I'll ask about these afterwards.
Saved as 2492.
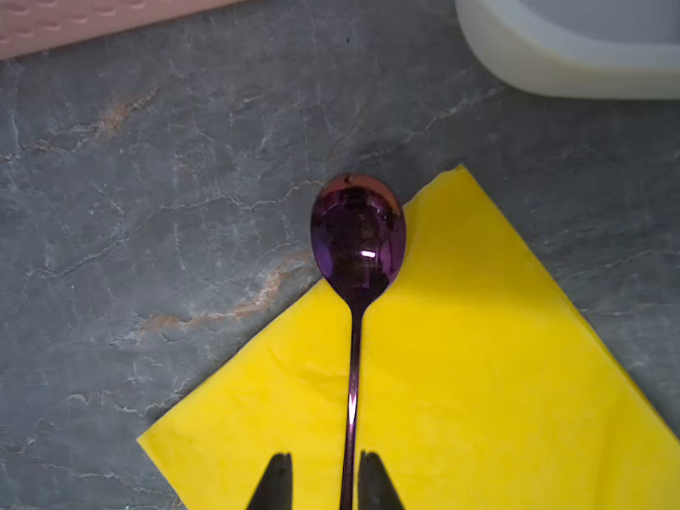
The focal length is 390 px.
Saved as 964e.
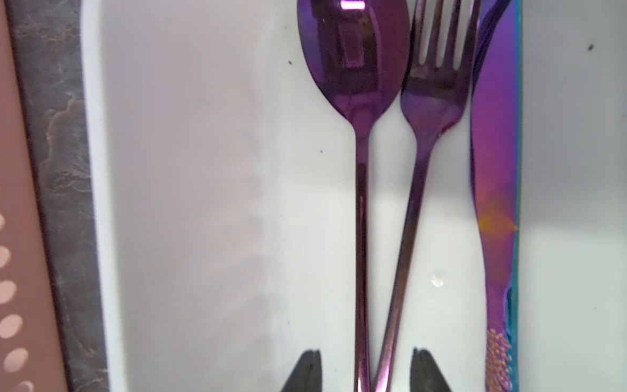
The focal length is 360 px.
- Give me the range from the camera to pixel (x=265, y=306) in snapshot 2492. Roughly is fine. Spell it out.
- nineteen centimetres
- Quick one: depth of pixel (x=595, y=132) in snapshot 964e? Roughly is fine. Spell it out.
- ten centimetres
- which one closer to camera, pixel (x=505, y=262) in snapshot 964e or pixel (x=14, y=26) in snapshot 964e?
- pixel (x=505, y=262) in snapshot 964e
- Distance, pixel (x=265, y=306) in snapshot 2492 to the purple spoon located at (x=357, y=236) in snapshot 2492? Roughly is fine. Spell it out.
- six centimetres
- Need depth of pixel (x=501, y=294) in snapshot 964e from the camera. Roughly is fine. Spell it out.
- twelve centimetres
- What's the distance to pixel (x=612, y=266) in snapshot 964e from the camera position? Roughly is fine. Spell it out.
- eleven centimetres
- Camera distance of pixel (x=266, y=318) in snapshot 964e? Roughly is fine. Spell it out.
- sixteen centimetres
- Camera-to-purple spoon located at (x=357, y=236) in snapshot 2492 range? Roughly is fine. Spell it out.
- fifteen centimetres
